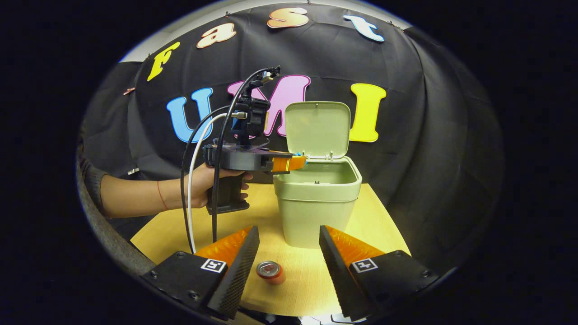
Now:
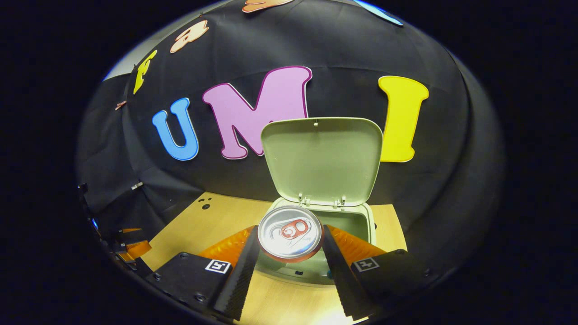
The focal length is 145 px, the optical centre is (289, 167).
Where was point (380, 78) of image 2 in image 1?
[352, 85]
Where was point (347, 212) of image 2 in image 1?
[335, 163]
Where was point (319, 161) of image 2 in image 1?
[317, 126]
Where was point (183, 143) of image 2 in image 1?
[196, 126]
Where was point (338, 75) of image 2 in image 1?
[326, 83]
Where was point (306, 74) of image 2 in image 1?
[306, 81]
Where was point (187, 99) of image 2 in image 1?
[210, 89]
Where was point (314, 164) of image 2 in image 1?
[314, 128]
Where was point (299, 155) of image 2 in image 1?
[305, 123]
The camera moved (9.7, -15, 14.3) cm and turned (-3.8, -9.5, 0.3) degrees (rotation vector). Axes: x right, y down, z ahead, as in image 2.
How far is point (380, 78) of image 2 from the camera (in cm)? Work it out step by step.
Match in image 1: (352, 85)
Lens distortion: too large to triangulate
Estimated depth ≈ 23.1 cm
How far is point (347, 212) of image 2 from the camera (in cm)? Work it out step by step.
Match in image 1: (335, 163)
Lens distortion: too large to triangulate
Estimated depth ≈ 26.2 cm
